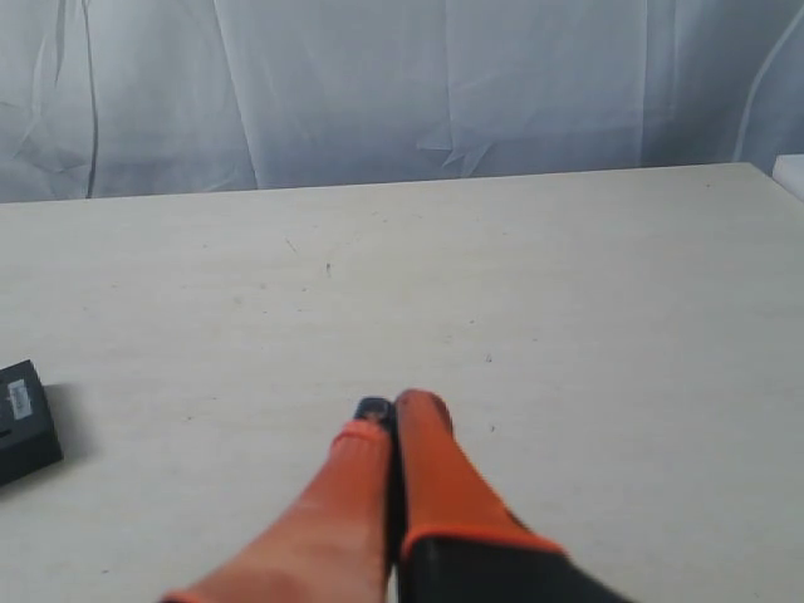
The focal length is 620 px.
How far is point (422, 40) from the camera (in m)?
0.69
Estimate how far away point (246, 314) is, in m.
0.50
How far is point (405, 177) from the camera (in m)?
0.78
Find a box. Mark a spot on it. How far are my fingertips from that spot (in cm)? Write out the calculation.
Where the fingertips would meet: at (397, 440), depth: about 12.0 cm
Box: at (23, 421), depth: about 37.0 cm
Forward = object depth - fingertip depth = 37.0 - 12.0 = 25.0 cm
Right of the fingertips: about -22.3 cm
Down from the fingertips: about 5.4 cm
Distance = sqrt(forward^2 + right^2 + down^2) = sqrt(25.0^2 + (-22.3)^2 + 5.4^2) = 33.9 cm
